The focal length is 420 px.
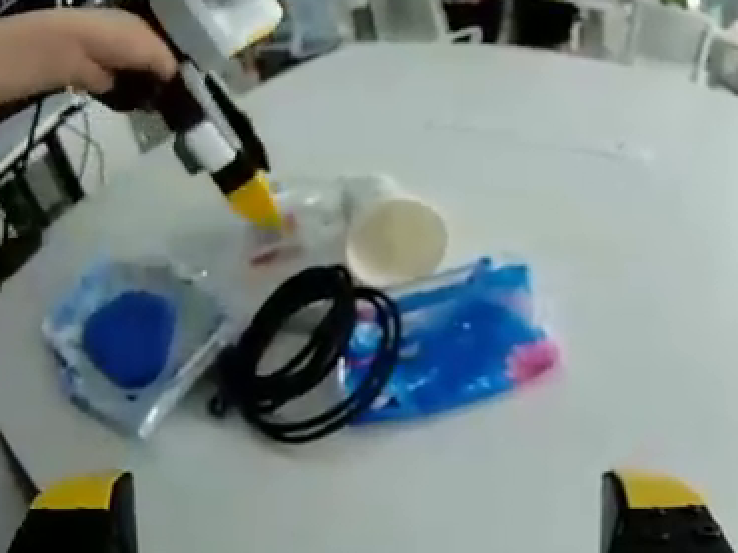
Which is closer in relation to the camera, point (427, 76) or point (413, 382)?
point (413, 382)

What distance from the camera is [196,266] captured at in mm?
354

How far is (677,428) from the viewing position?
18.4 cm

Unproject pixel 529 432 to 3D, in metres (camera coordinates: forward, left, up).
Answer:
(0.204, -0.086, -0.083)

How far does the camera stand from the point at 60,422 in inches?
9.31

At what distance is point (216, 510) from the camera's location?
0.620 ft

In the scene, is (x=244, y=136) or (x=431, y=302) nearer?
(x=431, y=302)

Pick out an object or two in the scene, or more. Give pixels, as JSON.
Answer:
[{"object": "black cable", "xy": [310, 352]}]

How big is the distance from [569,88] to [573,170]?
1.116 ft

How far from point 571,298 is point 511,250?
0.065 meters

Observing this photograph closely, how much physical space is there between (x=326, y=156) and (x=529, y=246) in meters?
0.271

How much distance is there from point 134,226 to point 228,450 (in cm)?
32.8

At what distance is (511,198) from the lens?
1.228 feet

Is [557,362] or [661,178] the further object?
[661,178]

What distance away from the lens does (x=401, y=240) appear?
290mm

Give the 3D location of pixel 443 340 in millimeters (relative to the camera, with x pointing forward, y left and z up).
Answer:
(237, -43, -36)

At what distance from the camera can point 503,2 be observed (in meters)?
2.053

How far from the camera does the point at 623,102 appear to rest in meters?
0.574
